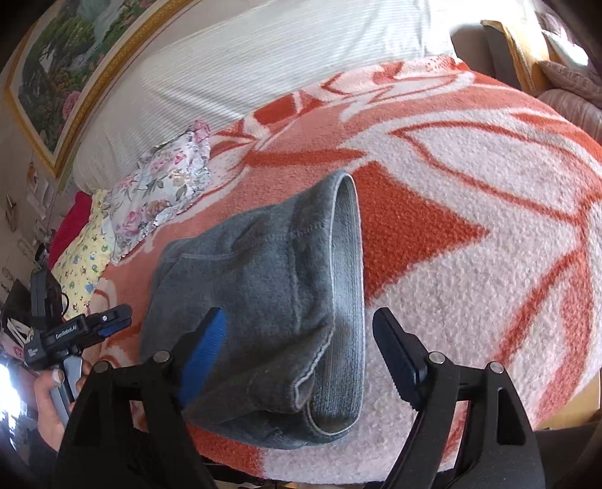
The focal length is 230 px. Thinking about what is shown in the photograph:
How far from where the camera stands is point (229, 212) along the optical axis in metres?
0.379

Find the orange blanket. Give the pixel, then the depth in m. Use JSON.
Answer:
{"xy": [433, 225], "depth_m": 0.173}

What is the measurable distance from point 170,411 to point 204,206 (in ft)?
1.499

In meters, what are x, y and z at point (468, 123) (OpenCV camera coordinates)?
(0.236, -0.171, 0.221)

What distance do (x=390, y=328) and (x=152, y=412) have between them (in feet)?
0.313

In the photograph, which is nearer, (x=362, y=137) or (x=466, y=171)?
(x=466, y=171)

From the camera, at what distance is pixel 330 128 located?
1.210 ft

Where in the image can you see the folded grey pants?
[263, 301]

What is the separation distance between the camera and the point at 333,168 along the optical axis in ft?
0.981

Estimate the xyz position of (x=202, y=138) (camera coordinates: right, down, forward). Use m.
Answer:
(-0.278, -0.312, 0.569)

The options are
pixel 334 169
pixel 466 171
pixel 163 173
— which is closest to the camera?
pixel 466 171

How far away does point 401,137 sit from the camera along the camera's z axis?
270 mm

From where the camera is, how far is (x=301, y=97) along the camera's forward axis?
508 millimetres

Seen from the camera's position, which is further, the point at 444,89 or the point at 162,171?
the point at 162,171

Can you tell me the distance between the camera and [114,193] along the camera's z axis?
57.7 centimetres

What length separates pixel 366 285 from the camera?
0.174 meters

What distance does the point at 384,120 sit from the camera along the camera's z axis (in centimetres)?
31.0

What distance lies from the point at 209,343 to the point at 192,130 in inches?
26.14

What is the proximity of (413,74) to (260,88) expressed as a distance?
406 mm
